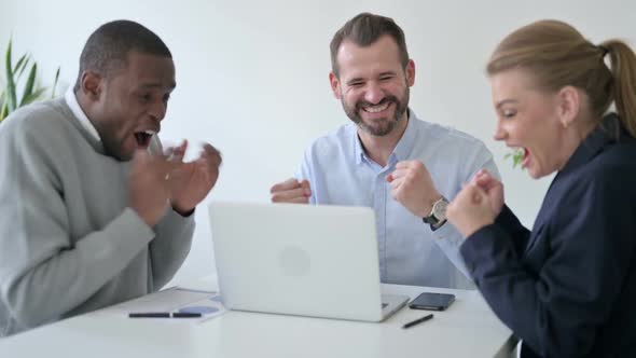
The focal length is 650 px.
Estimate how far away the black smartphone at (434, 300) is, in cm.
147.8
